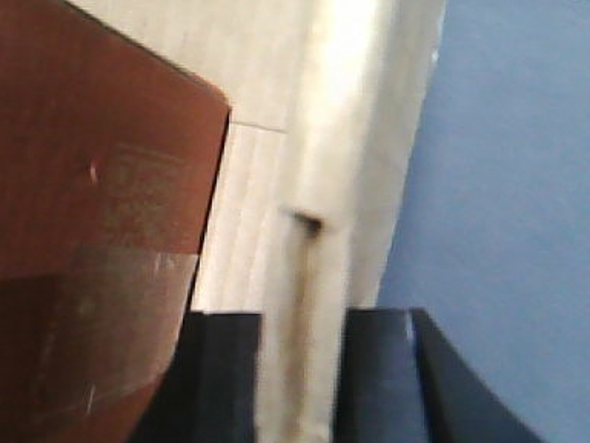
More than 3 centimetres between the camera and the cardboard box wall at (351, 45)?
Yes
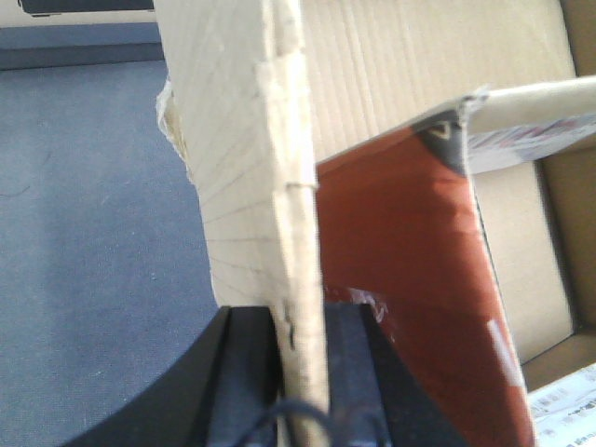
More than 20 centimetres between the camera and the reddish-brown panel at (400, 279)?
No
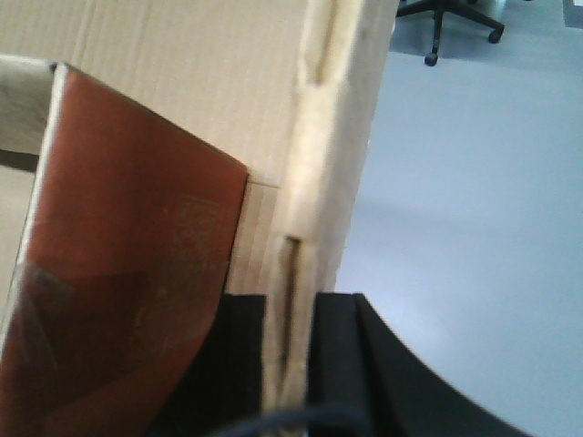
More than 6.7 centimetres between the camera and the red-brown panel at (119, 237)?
Yes
